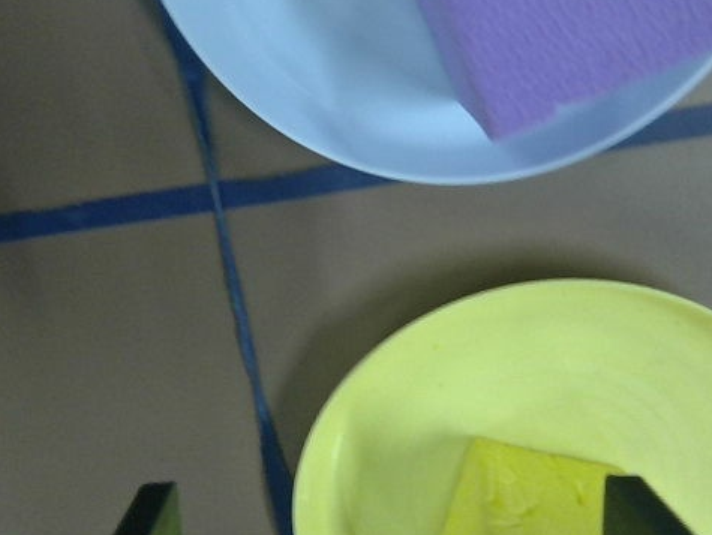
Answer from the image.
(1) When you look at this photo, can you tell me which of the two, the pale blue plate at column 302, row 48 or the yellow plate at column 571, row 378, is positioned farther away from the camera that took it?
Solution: the yellow plate
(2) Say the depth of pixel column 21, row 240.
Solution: 25.9 cm
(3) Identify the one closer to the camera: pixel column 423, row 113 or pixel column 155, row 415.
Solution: pixel column 423, row 113
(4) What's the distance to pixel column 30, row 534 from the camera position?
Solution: 30.6 cm
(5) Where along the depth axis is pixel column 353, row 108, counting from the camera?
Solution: 23.2 cm
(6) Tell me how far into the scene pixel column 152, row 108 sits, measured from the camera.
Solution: 24.7 cm
